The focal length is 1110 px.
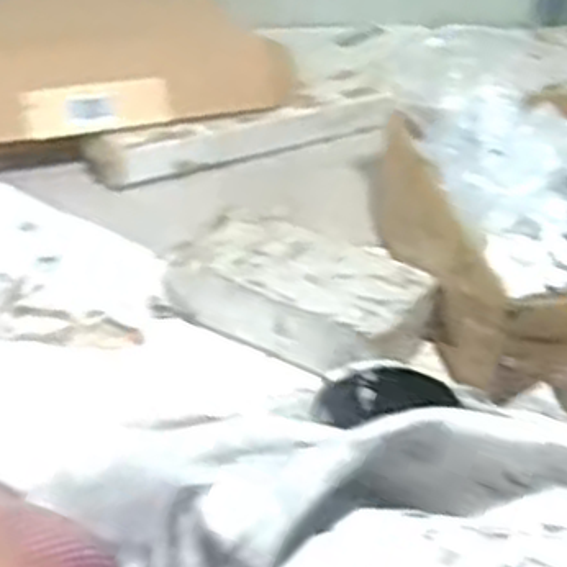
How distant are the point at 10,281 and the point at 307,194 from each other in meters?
0.30

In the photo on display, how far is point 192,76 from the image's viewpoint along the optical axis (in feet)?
3.75

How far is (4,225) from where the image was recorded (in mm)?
1005

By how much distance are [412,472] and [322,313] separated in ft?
2.07

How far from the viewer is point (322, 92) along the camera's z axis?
1.20 m

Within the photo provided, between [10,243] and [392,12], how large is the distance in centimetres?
66.3

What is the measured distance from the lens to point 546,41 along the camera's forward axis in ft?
4.56

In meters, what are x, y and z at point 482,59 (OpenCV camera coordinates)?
(0.180, -0.201, 0.996)

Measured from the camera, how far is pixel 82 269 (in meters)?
0.96

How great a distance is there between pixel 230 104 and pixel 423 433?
37.41 inches

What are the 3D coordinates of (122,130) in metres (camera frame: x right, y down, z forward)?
(-0.161, -0.153, 1.123)

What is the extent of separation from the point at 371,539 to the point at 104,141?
0.96m

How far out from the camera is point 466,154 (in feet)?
3.10

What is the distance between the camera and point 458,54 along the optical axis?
3.231 feet

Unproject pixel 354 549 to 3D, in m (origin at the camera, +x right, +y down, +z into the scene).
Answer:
(0.013, 0.049, 0.203)

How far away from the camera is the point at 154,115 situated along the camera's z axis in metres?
1.13

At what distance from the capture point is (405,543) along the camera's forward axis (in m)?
0.21

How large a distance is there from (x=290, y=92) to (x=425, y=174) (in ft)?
1.07

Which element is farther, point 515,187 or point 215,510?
point 515,187
